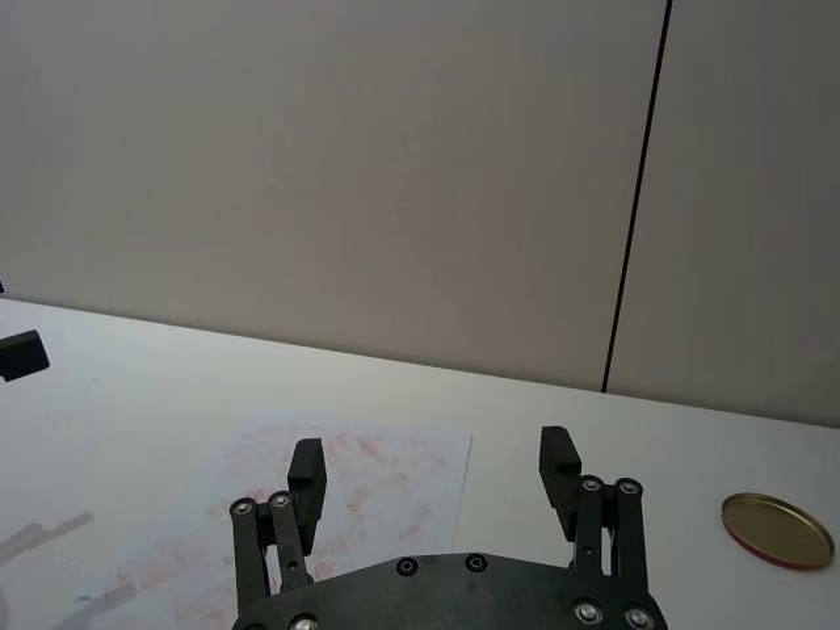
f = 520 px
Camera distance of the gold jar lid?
It's 35.7 centimeters away.

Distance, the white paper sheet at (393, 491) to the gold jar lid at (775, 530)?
Straight line: 27.1 centimeters.

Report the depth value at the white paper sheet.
Estimated at 39.1 centimeters.

